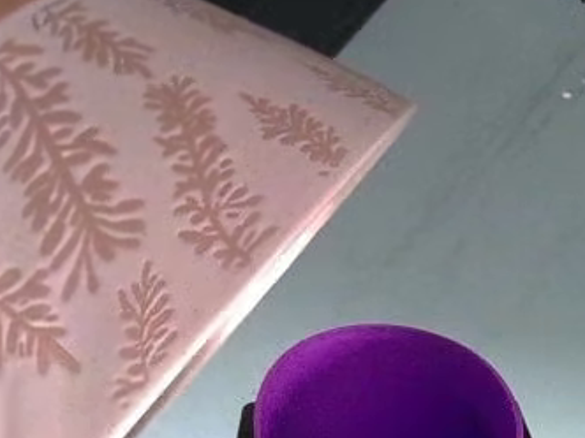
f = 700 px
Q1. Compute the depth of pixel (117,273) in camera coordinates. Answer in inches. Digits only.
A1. 4.2

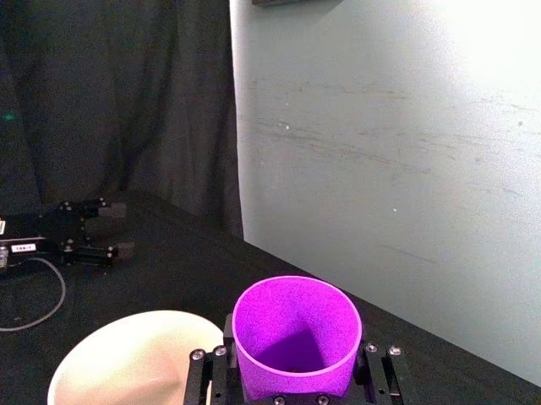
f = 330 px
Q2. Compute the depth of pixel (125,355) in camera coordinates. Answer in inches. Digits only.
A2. 12.0

